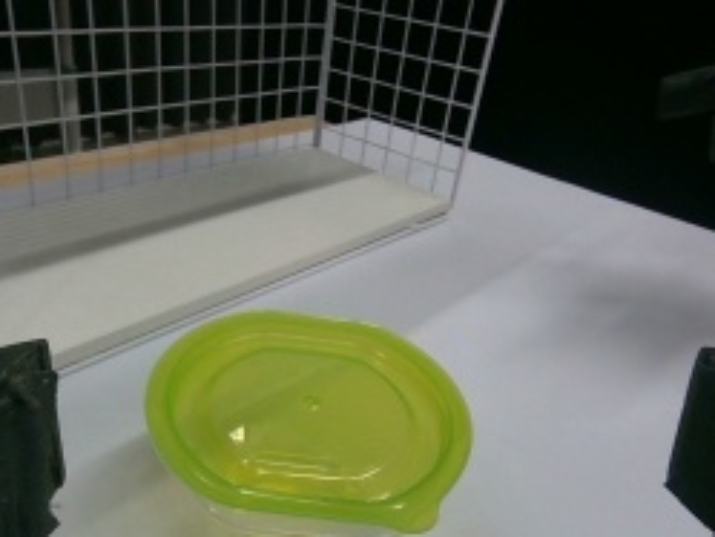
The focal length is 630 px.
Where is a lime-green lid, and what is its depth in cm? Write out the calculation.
Pixel: (308, 423)
Edge pixels: (147, 394), (468, 438)
Span in the image = √((468 − 147)² + (438 − 394)²) = 324 px
Actual span ≈ 10.2 cm
Depth = focal length × actual span / span in the image = 630 × 10.2 / 324 = 19.8 cm
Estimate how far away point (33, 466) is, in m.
0.082
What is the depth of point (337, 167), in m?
0.555
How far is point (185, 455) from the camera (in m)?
0.174
